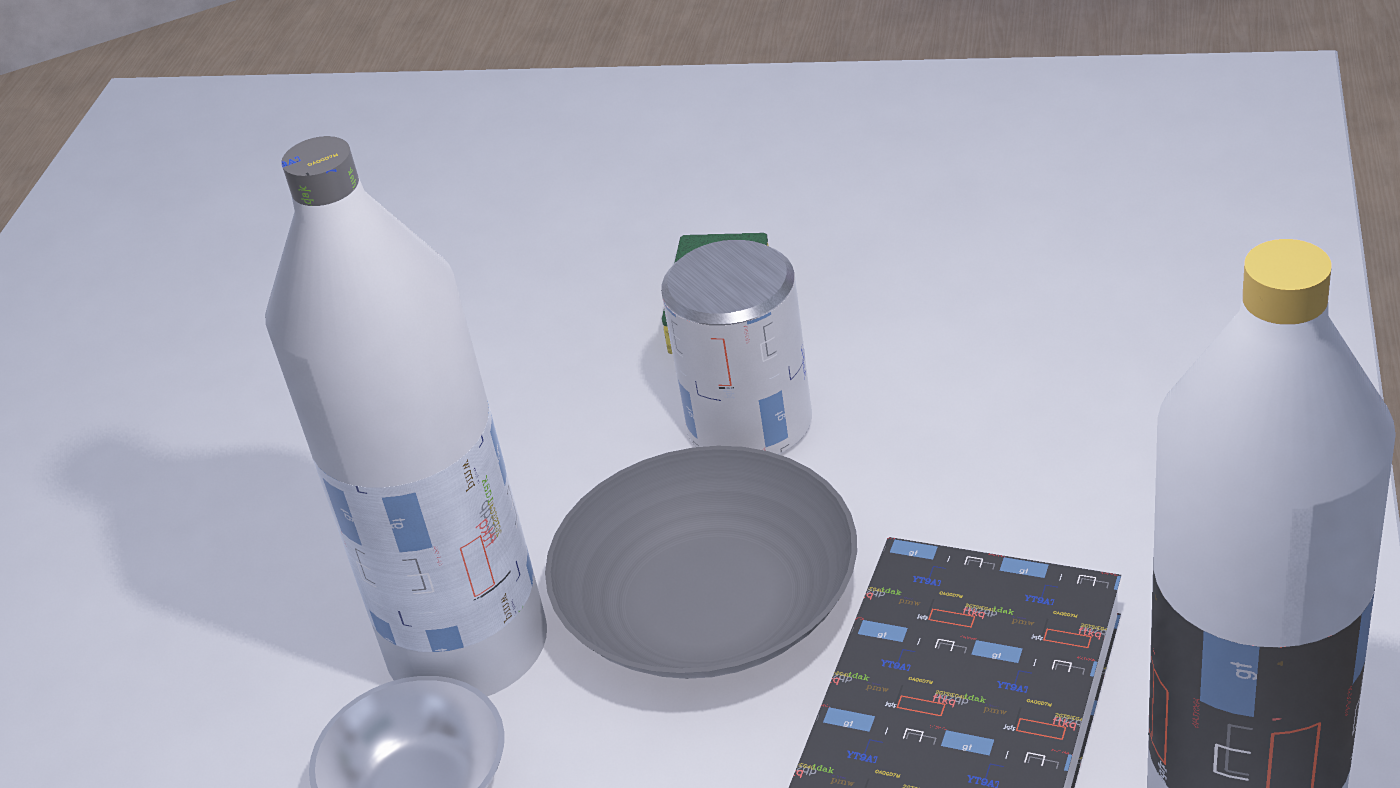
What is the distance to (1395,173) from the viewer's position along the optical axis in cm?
237.9

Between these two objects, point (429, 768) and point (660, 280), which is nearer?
point (429, 768)

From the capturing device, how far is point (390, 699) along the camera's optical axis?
0.986 m

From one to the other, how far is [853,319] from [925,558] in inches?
9.49

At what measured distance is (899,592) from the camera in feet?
3.233

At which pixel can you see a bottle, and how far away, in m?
(401, 431), 0.888 m

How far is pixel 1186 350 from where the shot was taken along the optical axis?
3.741 feet

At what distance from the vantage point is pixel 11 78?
3.021 metres

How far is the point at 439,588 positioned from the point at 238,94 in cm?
68.5

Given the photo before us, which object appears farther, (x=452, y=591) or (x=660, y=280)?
(x=660, y=280)

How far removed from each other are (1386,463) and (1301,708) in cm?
12.1

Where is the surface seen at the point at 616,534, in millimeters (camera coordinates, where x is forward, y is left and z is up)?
(1062, 45, -77)

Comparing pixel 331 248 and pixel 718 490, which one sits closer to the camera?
pixel 331 248

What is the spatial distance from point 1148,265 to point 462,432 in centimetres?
49.6

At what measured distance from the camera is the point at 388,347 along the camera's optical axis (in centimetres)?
85.9

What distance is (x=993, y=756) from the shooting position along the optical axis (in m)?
0.901

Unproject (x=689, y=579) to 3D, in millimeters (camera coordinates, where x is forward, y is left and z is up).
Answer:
(1047, 6, -100)

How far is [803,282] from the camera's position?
48.71 inches
